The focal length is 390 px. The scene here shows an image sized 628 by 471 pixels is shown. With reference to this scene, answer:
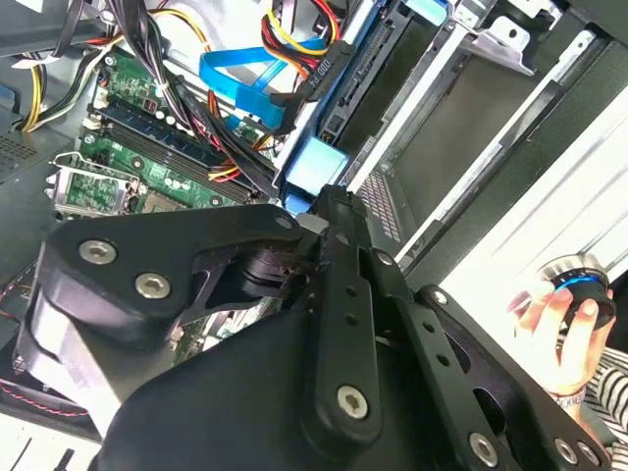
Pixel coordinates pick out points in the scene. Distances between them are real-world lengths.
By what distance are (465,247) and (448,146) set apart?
0.088 metres

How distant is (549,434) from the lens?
0.265 ft

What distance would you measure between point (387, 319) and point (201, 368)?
0.054 metres

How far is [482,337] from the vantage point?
10.6 cm

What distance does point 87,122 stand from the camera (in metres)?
0.308

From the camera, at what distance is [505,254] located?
406 millimetres

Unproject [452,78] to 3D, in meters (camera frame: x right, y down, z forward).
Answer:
(0.113, -0.125, 0.311)

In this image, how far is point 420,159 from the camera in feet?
0.967

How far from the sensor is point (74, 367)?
6.7 cm

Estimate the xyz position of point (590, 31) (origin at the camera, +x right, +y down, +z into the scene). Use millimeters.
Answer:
(107, -78, 149)

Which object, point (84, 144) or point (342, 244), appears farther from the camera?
point (84, 144)

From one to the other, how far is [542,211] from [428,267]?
246 millimetres

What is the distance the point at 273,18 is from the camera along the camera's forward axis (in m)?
0.170

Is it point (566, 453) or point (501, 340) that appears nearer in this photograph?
point (566, 453)

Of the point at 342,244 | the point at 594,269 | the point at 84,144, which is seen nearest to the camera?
the point at 342,244

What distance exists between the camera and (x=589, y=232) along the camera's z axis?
1.276 feet

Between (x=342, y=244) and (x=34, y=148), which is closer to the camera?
(x=342, y=244)

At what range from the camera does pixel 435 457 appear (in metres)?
0.066

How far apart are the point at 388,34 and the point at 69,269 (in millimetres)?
156

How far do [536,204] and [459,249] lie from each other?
23.3 cm

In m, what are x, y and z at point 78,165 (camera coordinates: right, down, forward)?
(-0.200, -0.059, 0.330)

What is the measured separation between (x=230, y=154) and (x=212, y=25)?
0.115 m

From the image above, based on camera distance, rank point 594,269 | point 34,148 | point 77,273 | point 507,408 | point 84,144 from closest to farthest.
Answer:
point 77,273, point 507,408, point 34,148, point 84,144, point 594,269
